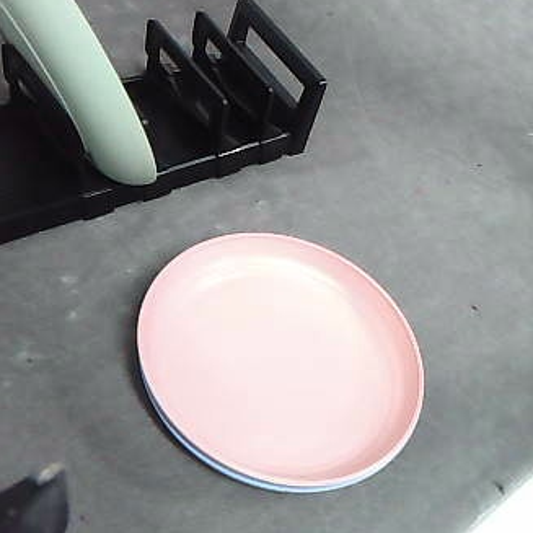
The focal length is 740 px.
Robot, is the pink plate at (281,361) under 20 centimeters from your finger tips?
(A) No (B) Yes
(A) No
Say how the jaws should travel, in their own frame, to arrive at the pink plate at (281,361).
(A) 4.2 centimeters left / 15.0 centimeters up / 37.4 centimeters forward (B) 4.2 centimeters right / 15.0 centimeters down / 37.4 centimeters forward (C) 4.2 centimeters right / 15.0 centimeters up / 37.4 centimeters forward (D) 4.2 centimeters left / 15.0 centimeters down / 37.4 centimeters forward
(D) 4.2 centimeters left / 15.0 centimeters down / 37.4 centimeters forward
